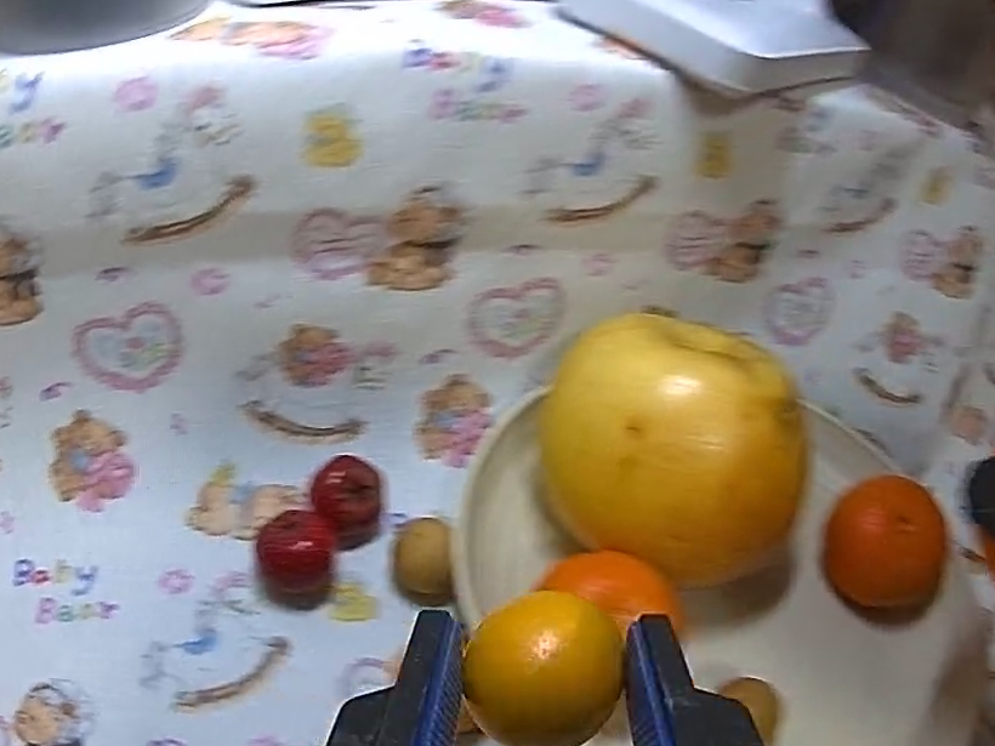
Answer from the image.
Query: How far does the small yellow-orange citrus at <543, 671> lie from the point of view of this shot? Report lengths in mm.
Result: 116 mm
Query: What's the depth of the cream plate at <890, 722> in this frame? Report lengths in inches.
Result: 8.8 in
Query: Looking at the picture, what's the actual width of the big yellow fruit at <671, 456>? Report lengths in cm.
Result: 8.5 cm
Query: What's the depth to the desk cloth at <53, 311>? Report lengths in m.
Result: 0.189 m
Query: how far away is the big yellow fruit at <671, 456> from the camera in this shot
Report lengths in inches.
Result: 8.1 in
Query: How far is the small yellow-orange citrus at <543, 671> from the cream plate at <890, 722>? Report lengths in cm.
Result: 17.3 cm
